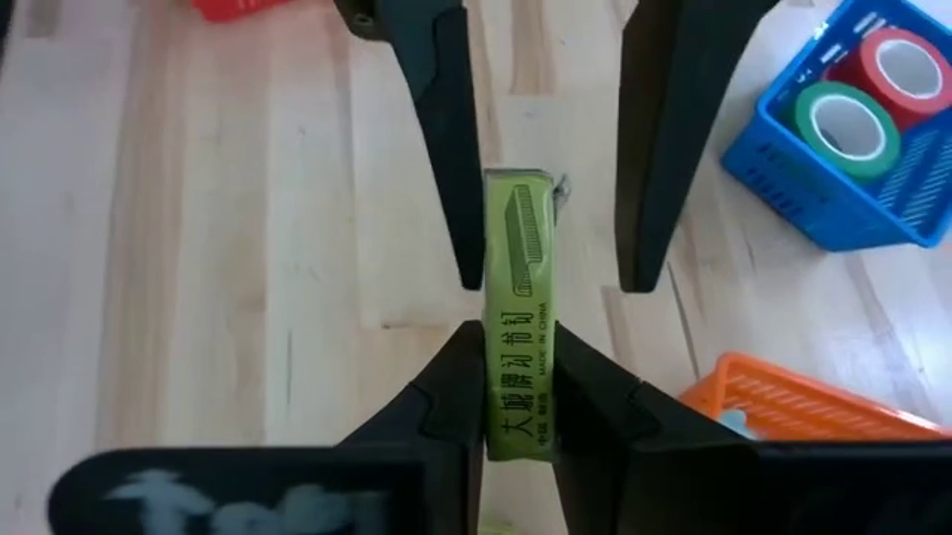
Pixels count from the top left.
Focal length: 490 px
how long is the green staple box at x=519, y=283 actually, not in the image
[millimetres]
50
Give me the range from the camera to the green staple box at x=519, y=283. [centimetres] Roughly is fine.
8
